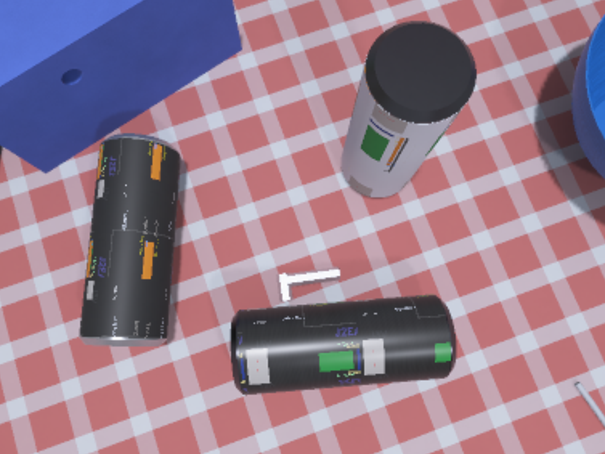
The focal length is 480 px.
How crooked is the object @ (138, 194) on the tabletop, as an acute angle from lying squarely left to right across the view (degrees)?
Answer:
88 degrees.
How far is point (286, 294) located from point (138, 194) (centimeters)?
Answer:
11.7 cm.
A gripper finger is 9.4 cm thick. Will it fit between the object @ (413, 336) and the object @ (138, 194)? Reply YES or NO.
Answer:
NO.
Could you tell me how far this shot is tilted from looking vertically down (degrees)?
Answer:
13 degrees.
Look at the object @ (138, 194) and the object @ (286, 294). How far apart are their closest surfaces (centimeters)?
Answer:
7.1 cm.
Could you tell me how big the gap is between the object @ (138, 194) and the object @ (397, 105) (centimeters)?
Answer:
11.3 cm.
